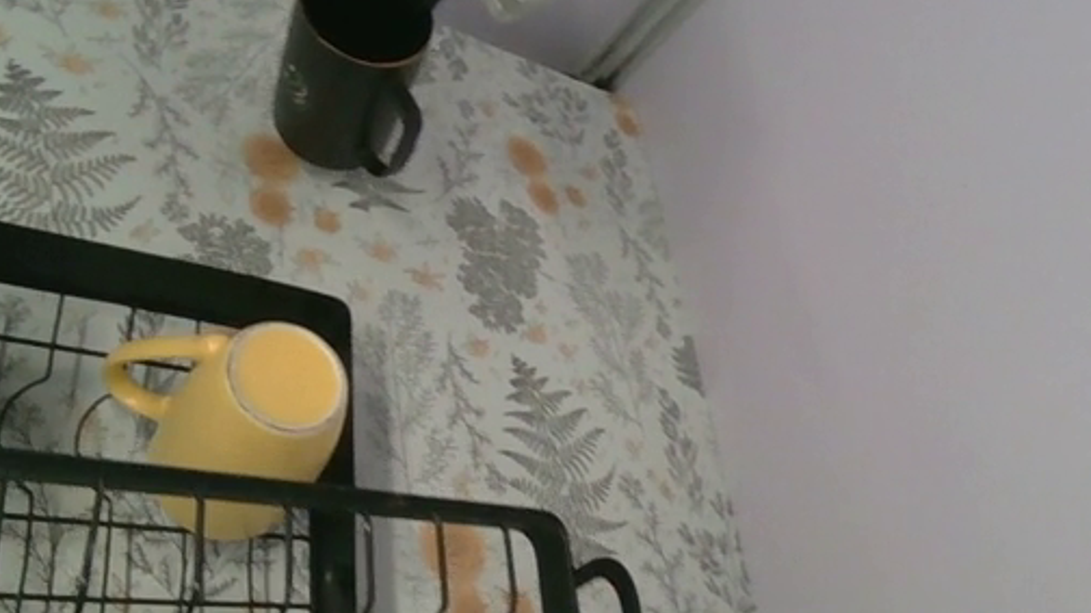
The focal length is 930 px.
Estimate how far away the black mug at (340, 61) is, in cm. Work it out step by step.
True span ~ 8.3 cm
Edge pixels: (285, 54), (416, 71)
Span in pixels = sqrt((416 - 285)**2 + (71 - 54)**2) = 132 px
Depth = focal length * true span / span in pixels = 930 * 8.3 / 132 = 58.5 cm
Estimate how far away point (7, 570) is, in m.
0.43
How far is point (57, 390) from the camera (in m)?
0.48
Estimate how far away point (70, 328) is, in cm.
48.6
